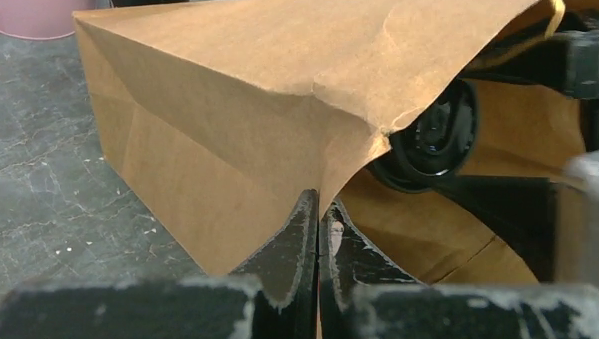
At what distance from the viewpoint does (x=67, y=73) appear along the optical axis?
15.26 inches

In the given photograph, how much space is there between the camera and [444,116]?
0.824ft

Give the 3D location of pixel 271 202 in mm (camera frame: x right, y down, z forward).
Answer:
(-11, 13, 179)

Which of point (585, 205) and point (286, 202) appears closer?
point (585, 205)

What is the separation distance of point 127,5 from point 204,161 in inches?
9.54

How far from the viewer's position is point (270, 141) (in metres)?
0.164

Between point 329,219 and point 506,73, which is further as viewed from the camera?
point 506,73

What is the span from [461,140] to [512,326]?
0.243 metres

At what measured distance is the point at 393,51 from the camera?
5.28 inches

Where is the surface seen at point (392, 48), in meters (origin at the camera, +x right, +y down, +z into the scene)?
(0.030, -0.039, 0.136)

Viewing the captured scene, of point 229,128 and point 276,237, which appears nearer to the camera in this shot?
point 276,237

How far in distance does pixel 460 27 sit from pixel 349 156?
54mm

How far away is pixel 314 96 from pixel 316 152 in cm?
2.0

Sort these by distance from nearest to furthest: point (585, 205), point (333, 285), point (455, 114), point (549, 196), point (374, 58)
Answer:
1. point (333, 285)
2. point (585, 205)
3. point (374, 58)
4. point (549, 196)
5. point (455, 114)

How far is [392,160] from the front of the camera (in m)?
0.250

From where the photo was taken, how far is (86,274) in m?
0.332

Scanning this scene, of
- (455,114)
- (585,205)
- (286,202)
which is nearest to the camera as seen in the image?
(585,205)

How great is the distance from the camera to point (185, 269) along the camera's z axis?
36.0 centimetres

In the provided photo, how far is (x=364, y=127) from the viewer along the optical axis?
0.117m

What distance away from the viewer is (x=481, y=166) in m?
0.286

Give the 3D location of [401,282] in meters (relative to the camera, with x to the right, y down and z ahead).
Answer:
(0.018, 0.020, 0.075)

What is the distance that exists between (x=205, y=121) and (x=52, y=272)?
0.205 m

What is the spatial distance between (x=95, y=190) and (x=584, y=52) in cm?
34.5
